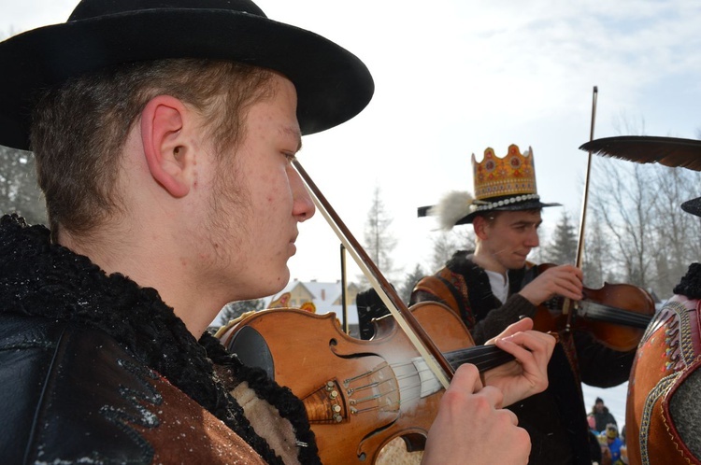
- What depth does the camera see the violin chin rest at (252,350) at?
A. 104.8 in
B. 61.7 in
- B.
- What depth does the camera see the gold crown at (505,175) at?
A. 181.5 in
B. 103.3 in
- B.
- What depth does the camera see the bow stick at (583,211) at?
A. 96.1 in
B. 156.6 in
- A.
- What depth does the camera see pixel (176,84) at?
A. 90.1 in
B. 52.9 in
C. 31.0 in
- B.
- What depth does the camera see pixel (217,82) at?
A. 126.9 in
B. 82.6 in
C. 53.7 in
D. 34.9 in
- C.
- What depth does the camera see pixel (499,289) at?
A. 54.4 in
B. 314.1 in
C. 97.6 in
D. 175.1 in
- C.
